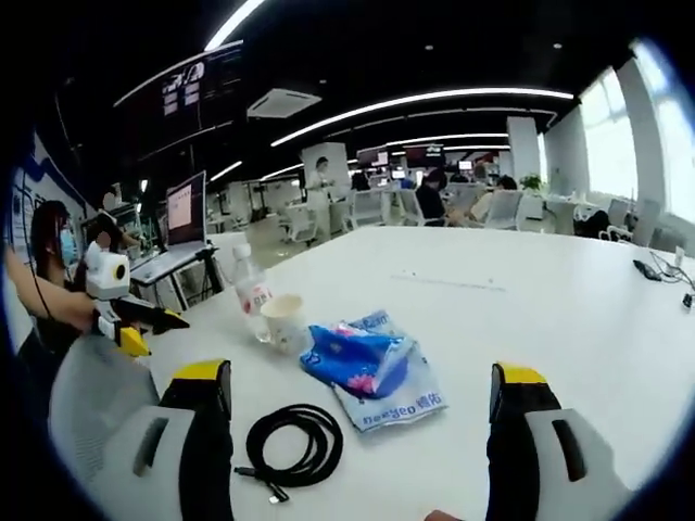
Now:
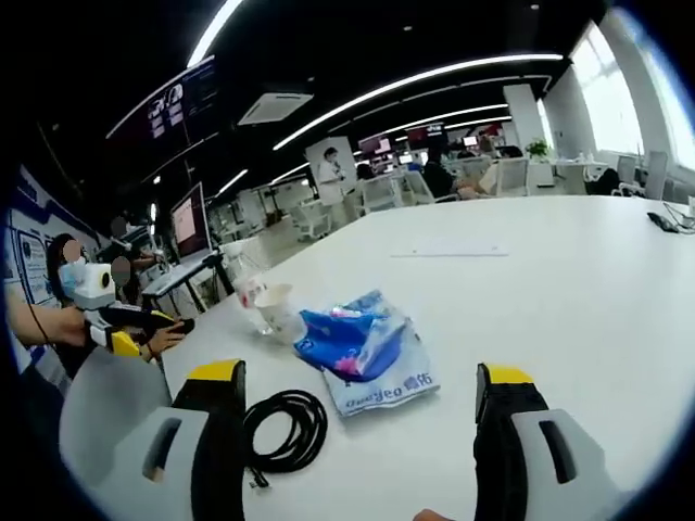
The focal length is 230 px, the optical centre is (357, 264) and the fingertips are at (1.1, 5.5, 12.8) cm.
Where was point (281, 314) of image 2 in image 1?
[290, 326]
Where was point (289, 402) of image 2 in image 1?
[299, 416]
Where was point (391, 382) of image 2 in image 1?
[405, 400]
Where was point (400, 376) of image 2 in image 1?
[412, 395]
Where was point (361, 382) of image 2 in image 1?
[374, 400]
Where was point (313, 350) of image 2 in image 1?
[320, 364]
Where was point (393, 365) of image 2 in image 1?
[404, 384]
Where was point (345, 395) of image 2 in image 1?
[361, 412]
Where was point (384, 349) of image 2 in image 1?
[395, 369]
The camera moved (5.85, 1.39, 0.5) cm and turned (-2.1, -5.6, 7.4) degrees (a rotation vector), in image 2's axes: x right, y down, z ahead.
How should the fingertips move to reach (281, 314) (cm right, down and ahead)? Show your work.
In image 1: (290, 326)
Lens distortion: small
Without the rotation = (290, 326) rotated by (2.1, 5.6, -7.4) degrees = (322, 322)
Parallax in x = 322 − 281 = 41 px
Pixels from centre = 322 − 357 = -35 px
Depth = (focal length × move right − pixels from centre × move ahead) / parallax = (230 × 5.85 − (-35) × 0.5) / 41 = (1345.5 − (-17.5)) / 41 = 1363 / 41 = 33.2 cm
Right of the camera ≈ -11.6 cm
Down from the camera ≈ 7.6 cm
Offset = (right, down, depth) − fingertips = (-11.6, 7.6, 33.2) − (1.1, 5.5, 12.8) = (-12.7, 2.1, 20.4) cm
Between the fingers? no
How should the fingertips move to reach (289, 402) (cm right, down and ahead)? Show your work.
In image 1: (299, 416)
Lens distortion: too large to triangulate
Depth by eye ≈ 22.8 cm
Right of the camera ≈ -8.1 cm
Down from the camera ≈ 16.3 cm
Offset = (right, down, depth) − fingertips = (-8.1, 16.3, 22.8) − (1.1, 5.5, 12.8) = (-9.2, 10.8, 10.0) cm
Between the fingers? no
